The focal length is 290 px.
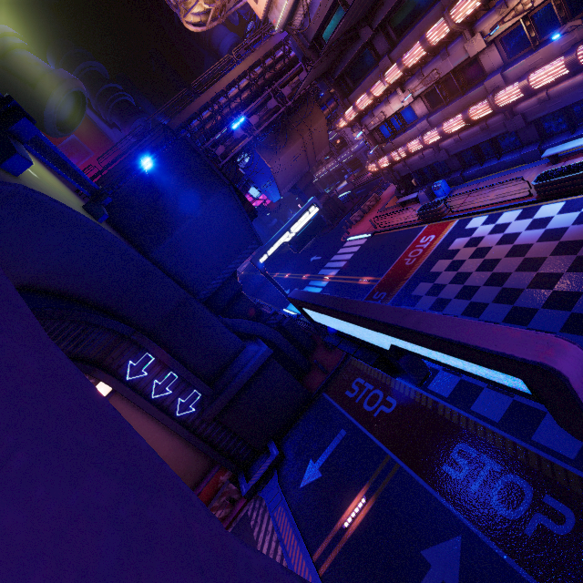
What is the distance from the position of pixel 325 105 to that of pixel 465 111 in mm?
25896

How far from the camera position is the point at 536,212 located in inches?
562

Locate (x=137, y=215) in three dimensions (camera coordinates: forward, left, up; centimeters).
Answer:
(1247, 660, 325)

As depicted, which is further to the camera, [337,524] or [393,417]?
[393,417]

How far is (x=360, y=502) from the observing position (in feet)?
32.5

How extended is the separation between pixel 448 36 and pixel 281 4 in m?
11.6

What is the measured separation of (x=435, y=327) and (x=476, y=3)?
60.8 feet

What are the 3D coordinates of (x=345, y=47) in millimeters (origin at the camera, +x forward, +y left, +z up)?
(19828, -3687, 16575)

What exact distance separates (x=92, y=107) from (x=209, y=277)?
61.8 metres

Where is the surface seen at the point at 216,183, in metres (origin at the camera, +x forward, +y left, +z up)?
(13.48, 3.47, 4.99)

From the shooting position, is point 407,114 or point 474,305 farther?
point 407,114

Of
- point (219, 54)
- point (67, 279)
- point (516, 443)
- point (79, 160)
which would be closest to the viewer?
point (516, 443)

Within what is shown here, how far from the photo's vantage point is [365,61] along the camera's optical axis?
20656 millimetres

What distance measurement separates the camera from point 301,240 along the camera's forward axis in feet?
54.7

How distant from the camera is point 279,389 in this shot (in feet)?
49.6

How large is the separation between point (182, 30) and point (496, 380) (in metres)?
82.7

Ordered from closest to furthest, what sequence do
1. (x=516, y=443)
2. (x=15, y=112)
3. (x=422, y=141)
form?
1. (x=15, y=112)
2. (x=516, y=443)
3. (x=422, y=141)

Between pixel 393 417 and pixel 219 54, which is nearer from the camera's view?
pixel 393 417

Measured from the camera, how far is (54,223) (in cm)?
663

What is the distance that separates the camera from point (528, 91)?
14328mm

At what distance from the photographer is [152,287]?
12.5 meters

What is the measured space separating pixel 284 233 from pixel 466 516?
13.6 metres

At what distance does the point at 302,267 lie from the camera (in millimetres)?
35969
